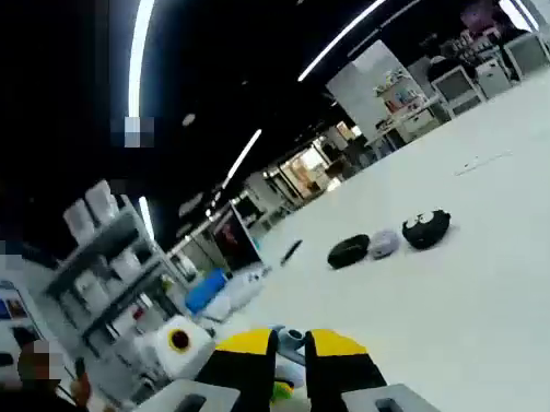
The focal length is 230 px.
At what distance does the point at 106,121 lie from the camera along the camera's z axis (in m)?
1.905

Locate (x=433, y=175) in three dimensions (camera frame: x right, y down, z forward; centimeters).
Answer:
(34.2, -7.3, 41.4)

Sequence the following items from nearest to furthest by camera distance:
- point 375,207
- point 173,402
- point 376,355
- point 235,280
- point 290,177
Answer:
point 173,402
point 376,355
point 375,207
point 235,280
point 290,177

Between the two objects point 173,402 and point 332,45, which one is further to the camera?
point 332,45

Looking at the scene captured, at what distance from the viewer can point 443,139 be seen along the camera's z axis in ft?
1.869

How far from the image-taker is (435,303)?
0.166m

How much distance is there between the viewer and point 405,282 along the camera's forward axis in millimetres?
229

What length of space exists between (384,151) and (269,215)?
10.560 ft

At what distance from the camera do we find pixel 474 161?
1.027 feet

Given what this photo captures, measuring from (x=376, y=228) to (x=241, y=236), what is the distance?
49.8cm

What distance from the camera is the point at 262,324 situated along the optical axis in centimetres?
41.3

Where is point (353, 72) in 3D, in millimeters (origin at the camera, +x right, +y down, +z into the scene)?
(1692, -3049, 4360)

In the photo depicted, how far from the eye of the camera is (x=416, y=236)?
0.837ft

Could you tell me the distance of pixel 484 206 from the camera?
0.207 m

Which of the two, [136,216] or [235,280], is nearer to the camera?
[235,280]

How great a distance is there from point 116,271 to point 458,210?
2456 mm

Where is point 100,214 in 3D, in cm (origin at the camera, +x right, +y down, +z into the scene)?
(-181.5, 5.3, 188.5)

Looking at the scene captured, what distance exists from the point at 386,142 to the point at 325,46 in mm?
1998

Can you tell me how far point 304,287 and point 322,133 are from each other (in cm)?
543.2

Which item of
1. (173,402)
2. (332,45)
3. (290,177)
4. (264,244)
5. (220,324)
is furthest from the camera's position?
(290,177)

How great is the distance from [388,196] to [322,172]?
16.569ft

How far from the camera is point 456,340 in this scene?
0.373 feet

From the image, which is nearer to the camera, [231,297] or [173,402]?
[173,402]
